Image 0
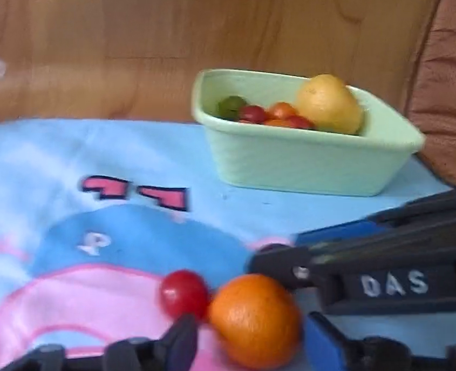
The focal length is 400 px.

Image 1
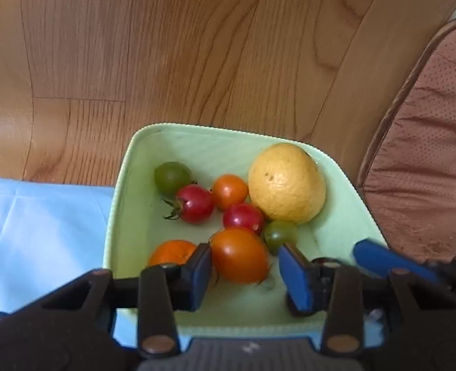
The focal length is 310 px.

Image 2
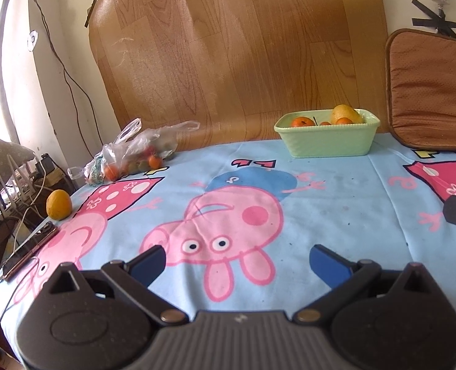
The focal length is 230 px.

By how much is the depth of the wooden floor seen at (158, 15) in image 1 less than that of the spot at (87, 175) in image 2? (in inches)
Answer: 12.2 in
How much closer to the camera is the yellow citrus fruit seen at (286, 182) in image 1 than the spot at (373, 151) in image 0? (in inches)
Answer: 1.7 in
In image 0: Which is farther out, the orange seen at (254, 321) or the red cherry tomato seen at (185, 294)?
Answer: the red cherry tomato
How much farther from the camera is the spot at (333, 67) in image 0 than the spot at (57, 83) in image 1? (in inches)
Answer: 7.9 in
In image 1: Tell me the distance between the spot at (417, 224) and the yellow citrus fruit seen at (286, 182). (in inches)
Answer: 6.7 in
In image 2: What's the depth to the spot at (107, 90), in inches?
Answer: 23.7 in
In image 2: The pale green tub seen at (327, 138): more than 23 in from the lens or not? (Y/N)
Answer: N
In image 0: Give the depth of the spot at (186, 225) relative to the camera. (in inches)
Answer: 9.6 in
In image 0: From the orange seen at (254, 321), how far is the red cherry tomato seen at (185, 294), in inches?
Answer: 1.8 in
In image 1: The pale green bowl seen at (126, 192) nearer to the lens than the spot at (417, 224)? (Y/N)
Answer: Y
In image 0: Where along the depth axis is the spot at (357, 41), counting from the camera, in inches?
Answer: 15.9 in
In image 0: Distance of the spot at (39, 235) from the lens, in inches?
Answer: 8.8 in
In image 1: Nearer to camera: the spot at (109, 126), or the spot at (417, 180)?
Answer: the spot at (109, 126)
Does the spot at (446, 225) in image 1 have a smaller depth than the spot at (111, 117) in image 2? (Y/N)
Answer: Y
